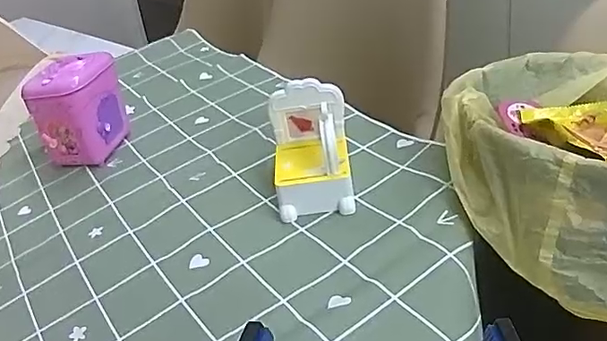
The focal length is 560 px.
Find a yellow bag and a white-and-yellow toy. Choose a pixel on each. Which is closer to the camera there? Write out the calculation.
Yellow bag: at (592, 215), depth ≈ 31.2 cm
White-and-yellow toy: at (310, 152), depth ≈ 41.6 cm
Compare the depths: 31.2 < 41.6
Closer: yellow bag
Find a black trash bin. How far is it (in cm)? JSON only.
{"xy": [565, 340], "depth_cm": 39.9}
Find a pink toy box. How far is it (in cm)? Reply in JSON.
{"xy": [77, 121], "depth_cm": 44.4}
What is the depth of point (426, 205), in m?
0.392
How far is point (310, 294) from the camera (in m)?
0.339
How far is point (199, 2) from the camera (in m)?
1.419
